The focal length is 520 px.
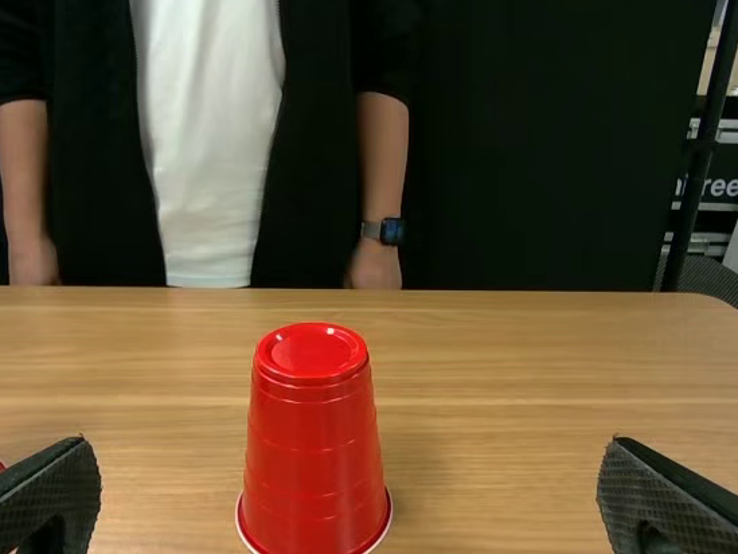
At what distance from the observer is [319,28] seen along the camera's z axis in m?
0.602

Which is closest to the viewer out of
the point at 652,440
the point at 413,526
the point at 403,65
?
the point at 413,526

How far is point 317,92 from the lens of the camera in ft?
2.040

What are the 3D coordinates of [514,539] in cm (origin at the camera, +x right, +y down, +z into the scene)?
(8.6, 15.6, 31.2)

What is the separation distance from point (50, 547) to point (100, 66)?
2.059 ft

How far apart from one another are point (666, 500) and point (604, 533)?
11.41 inches

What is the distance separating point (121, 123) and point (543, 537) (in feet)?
1.951

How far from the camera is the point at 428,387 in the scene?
45.4 centimetres

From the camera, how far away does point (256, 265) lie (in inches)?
26.83

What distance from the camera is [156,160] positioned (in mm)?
618

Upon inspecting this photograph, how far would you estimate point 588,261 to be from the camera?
3.058ft

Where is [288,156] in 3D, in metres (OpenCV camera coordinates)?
(-0.099, -0.147, 0.635)

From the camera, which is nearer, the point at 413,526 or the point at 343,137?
the point at 413,526

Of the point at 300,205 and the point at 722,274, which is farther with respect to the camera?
the point at 722,274

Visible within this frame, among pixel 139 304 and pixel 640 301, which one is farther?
pixel 640 301

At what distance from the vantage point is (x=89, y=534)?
0.091m

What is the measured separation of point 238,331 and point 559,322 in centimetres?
34.6

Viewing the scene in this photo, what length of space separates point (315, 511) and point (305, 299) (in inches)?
13.75

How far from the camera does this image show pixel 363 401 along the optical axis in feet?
0.934

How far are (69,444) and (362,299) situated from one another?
53.3 cm

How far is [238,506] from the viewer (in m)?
0.325

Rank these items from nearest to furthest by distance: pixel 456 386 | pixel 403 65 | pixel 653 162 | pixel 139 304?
pixel 456 386
pixel 139 304
pixel 403 65
pixel 653 162

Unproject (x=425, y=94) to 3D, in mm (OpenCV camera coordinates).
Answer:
(83, -270, 776)
